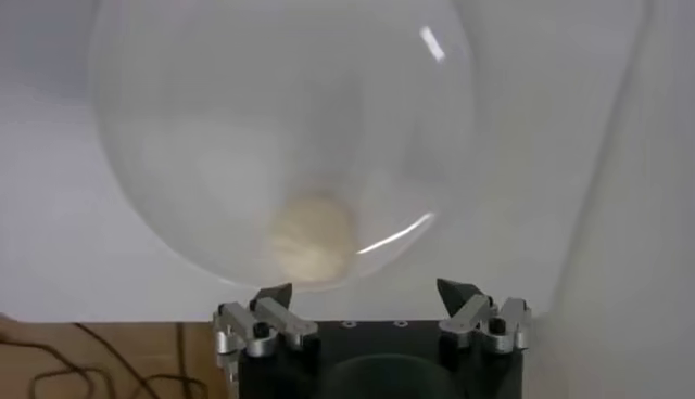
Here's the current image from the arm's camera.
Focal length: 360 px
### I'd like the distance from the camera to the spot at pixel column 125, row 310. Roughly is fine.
314 mm

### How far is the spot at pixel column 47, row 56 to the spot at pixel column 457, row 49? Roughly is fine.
330 mm

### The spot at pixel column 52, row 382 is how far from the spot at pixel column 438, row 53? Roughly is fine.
1480 mm

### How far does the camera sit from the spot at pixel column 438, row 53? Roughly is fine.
330 mm

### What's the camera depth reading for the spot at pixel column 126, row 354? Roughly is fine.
1163 mm

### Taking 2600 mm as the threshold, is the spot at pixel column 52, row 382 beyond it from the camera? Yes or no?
No

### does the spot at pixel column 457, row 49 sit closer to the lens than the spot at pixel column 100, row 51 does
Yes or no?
No

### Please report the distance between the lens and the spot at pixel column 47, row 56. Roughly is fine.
254 mm

